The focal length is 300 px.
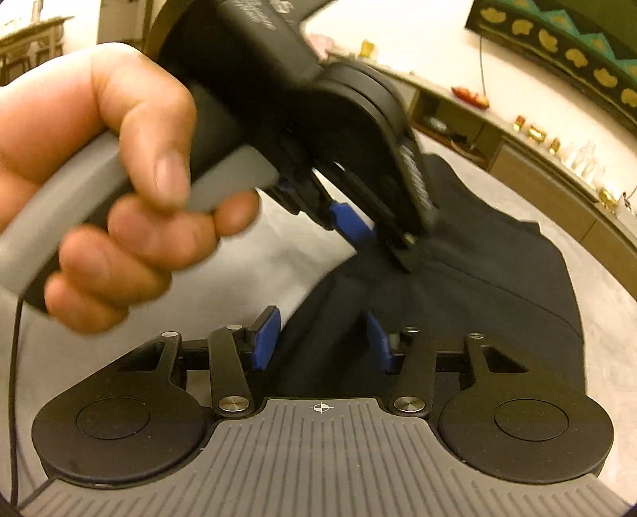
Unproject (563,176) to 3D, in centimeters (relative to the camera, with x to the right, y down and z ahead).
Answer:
(109.8, -36.3, 100.9)

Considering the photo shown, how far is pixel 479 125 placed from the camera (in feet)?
4.872

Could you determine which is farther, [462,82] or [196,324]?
[462,82]

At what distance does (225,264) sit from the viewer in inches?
7.35

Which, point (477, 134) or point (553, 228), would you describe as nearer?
point (553, 228)

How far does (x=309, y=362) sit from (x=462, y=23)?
1.994 metres

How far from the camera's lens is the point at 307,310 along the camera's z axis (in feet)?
0.487

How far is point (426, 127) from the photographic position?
1.475 metres

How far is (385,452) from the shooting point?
0.152 feet

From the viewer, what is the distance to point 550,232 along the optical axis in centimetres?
36.4

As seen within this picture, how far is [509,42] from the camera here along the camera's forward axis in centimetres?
105.2

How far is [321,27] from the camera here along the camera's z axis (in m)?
1.846

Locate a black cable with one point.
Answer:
(13, 378)

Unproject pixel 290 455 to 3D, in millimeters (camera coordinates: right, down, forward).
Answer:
(-7, 37, 45)

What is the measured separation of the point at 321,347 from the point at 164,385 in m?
0.086

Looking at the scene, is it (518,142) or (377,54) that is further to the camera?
(377,54)

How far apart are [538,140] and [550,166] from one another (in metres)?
0.329

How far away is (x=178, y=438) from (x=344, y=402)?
3.6 centimetres
